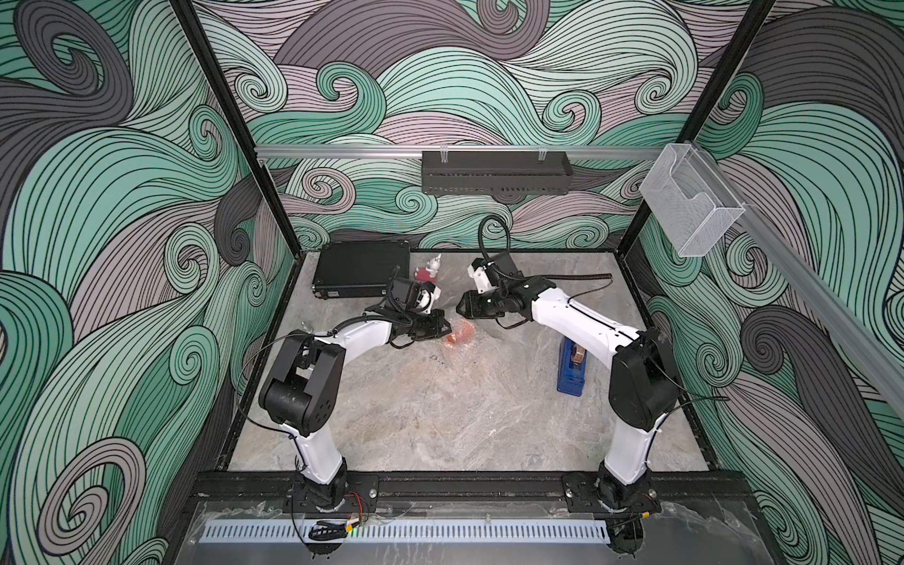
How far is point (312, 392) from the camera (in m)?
0.481
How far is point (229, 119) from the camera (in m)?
0.883
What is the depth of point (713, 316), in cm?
87.0
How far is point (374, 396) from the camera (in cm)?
89.5
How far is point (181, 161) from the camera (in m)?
0.734
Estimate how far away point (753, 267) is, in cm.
75.4
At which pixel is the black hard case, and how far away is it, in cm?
(348, 263), 113.4 cm
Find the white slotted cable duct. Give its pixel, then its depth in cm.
(212, 530), 70.9 cm
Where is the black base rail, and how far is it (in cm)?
(213, 493), 76.1 cm
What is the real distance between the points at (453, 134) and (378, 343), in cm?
62.4
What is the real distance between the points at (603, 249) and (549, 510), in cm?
89.2
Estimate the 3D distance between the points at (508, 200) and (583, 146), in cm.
27.0
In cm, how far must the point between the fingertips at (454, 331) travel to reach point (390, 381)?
22.0
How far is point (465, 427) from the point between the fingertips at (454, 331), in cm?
23.8
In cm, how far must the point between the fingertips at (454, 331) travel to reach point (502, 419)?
25.0
